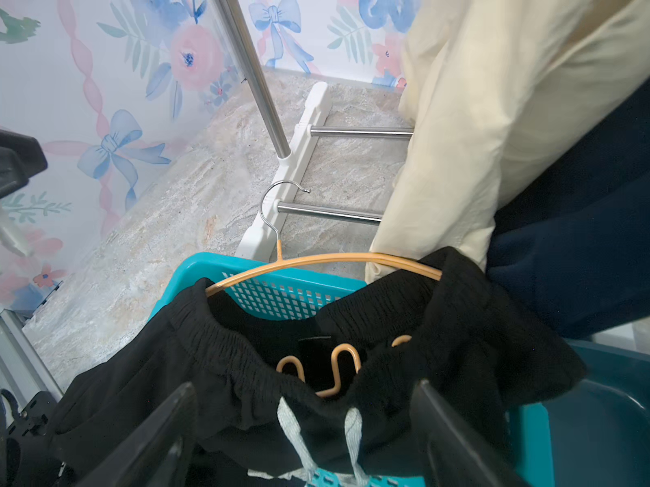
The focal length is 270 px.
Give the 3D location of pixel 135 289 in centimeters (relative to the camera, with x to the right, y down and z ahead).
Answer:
(-31.8, 7.2, 43.9)

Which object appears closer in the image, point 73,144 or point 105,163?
point 73,144

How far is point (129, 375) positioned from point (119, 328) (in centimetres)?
25.5

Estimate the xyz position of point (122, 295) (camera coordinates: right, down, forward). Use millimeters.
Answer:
(-340, 81, 438)

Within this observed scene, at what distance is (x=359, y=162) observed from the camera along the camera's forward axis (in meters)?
0.482

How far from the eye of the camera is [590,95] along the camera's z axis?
0.098 metres

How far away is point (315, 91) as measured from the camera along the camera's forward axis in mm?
527

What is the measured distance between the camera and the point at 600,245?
139 mm

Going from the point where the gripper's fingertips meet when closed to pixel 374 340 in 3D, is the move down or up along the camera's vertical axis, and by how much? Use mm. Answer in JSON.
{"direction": "down", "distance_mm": 26}

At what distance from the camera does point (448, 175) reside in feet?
0.435

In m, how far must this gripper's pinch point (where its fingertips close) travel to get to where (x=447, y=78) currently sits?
0.125

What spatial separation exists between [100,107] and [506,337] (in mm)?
692

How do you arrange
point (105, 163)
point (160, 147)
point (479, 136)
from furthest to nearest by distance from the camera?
point (160, 147)
point (105, 163)
point (479, 136)

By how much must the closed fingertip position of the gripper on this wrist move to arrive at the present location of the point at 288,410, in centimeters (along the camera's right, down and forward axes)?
(-2.3, 6.3, 10.3)

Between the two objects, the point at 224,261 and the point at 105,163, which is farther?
the point at 105,163

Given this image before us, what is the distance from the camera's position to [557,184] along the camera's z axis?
0.553 feet

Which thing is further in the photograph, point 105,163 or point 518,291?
point 105,163

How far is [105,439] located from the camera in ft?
0.669

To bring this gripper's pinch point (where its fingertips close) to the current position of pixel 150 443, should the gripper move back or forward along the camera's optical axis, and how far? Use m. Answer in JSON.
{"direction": "back", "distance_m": 0.035}

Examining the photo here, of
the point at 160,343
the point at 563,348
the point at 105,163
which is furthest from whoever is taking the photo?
the point at 105,163

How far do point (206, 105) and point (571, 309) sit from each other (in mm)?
767

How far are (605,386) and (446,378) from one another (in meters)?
0.207

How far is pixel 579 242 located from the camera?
148mm

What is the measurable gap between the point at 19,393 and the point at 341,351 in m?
0.518

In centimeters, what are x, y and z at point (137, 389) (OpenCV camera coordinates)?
(-14.7, 10.7, 20.6)

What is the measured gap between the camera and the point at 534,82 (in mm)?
89

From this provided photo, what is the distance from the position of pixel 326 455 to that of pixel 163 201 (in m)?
0.506
